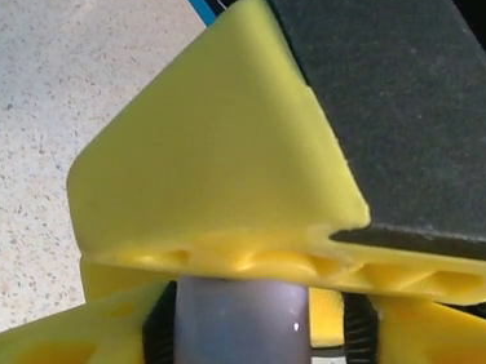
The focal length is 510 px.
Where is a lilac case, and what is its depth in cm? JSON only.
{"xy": [241, 356], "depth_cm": 7.0}
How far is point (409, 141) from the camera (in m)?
0.061
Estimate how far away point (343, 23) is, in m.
0.068
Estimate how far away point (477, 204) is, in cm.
5.8
